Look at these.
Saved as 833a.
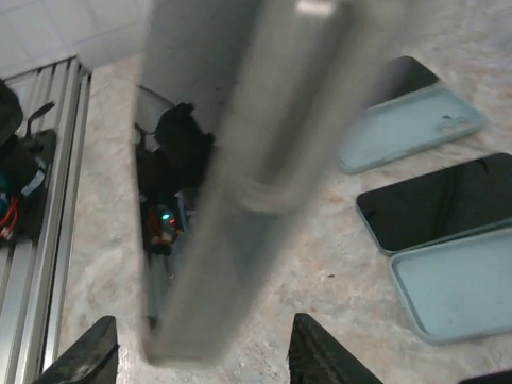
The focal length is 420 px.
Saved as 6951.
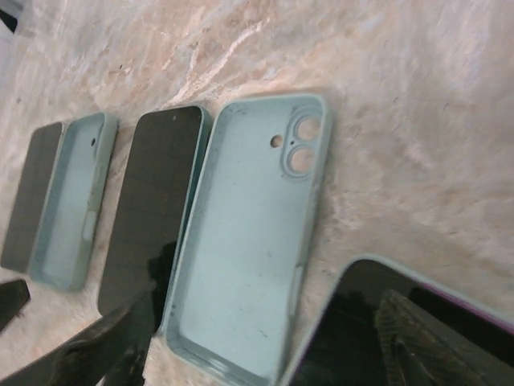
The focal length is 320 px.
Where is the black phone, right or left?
Left
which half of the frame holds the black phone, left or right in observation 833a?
Right
